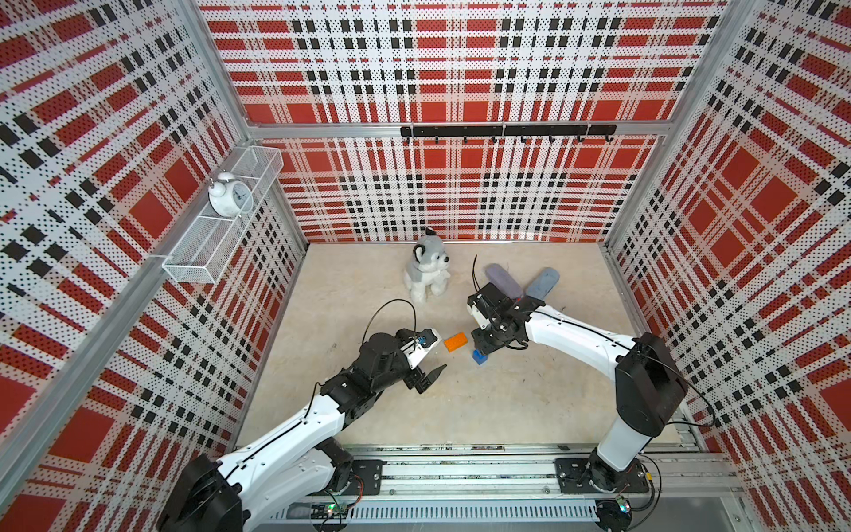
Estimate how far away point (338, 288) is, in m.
1.10
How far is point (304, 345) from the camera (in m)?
0.97
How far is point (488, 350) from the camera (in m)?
0.78
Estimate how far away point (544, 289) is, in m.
1.06
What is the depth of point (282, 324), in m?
1.02
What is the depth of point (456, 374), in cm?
91.0
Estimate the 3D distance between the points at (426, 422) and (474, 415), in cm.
12.5
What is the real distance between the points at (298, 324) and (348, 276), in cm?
23.4
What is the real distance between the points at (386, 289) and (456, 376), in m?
0.39
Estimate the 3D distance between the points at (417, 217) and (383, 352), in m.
0.71
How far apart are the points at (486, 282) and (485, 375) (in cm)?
33.3
